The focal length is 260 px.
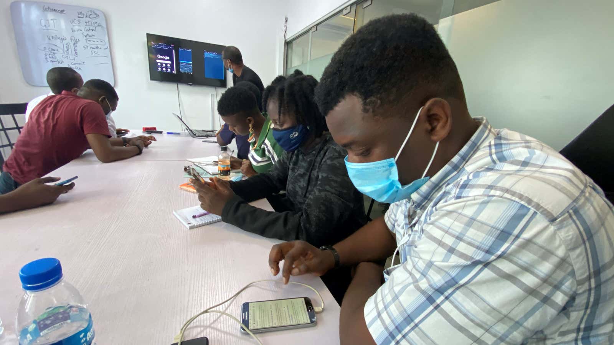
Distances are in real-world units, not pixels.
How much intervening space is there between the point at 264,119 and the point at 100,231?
122 centimetres

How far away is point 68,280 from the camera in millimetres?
618

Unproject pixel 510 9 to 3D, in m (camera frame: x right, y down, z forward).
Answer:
(0.89, -0.71, 1.15)

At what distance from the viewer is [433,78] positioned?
509 millimetres

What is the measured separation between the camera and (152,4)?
3.72 meters

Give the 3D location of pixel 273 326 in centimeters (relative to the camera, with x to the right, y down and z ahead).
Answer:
(-7, 31, 53)

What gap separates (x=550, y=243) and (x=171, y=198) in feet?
4.06

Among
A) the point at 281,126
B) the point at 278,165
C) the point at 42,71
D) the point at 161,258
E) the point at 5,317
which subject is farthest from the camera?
the point at 42,71

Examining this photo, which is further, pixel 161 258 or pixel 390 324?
pixel 161 258

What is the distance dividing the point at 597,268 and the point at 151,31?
15.8ft

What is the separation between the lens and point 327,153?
1.06 m

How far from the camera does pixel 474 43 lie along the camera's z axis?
1.32 metres

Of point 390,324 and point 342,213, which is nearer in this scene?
point 390,324

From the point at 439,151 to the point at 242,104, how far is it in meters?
1.46

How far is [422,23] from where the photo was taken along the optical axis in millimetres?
526

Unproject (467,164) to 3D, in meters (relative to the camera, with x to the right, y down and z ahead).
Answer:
(0.31, -0.02, 0.51)

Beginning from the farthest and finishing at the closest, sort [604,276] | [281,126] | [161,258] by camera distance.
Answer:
1. [281,126]
2. [161,258]
3. [604,276]

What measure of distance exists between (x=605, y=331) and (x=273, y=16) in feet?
16.3

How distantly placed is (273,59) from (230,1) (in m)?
1.03

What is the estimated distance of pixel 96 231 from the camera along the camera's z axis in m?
0.84

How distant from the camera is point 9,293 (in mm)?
572

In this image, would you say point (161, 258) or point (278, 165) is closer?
point (161, 258)

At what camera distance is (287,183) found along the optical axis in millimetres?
1330
